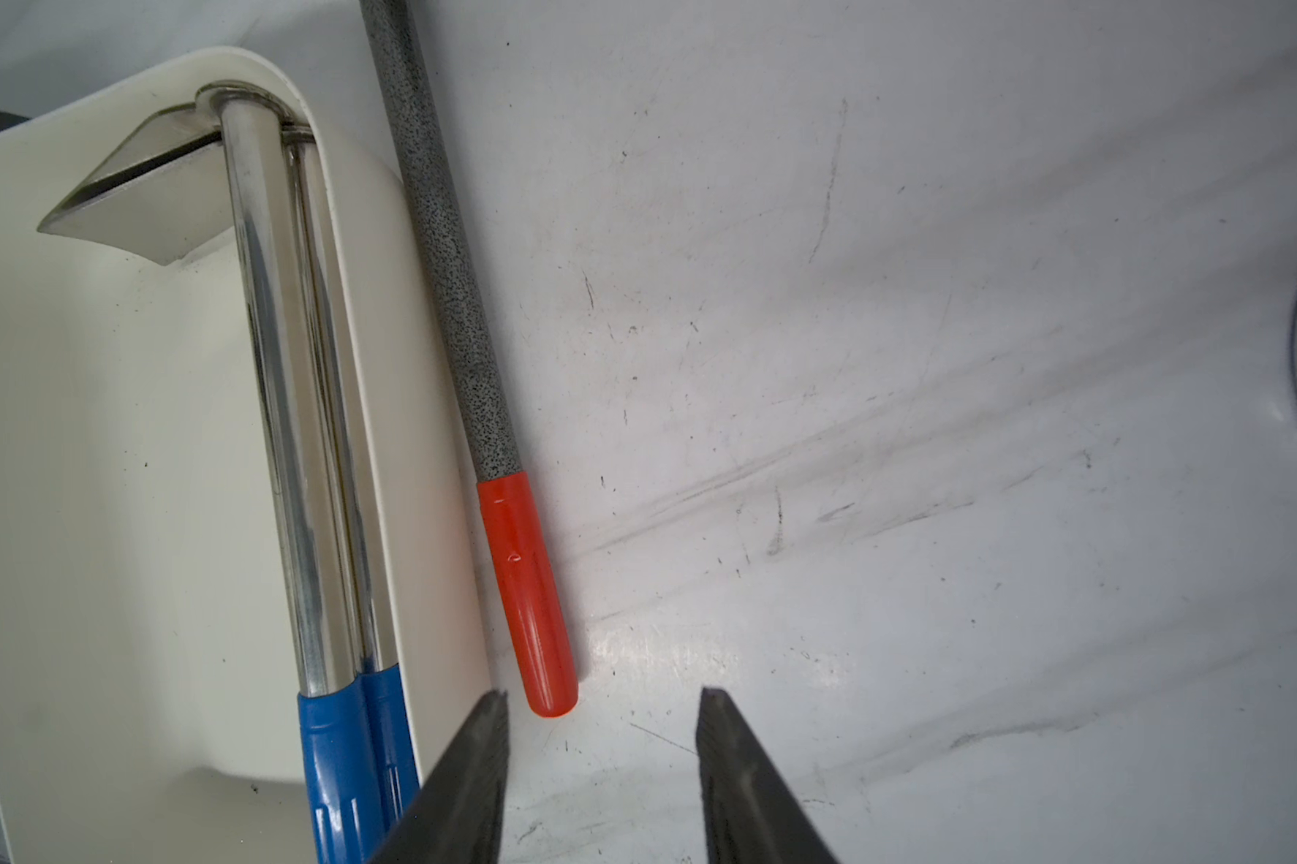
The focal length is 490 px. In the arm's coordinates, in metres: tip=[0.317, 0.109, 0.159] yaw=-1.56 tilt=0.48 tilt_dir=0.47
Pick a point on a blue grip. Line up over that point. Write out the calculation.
Blue grip: pixel (338, 751)
Spot straight below the gripper: (674, 540)
Error right in the image ≈ -0.136 m
Error up in the image ≈ -0.080 m
Image right, in the arm's axes = (cos(yaw), sin(yaw)) = (cos(-1.56), sin(-1.56)) = (0.011, -1.000)
Image up, in the arm's axes = (-sin(yaw), cos(yaw)) = (1.000, 0.011)
Move = error right × image right + error up × image up = -0.136 × (0.011, -1.000) + (-0.080) × (1.000, 0.011) = (-0.081, 0.135) m
New position = tip + move = (0.317, 0.109) + (-0.081, 0.135) = (0.236, 0.244) m
Length of the move = √((-0.081)² + 0.135²) = 0.157 m
Lined up before the move (within 0.02 m)? 0.157 ≥ 0.02, so no
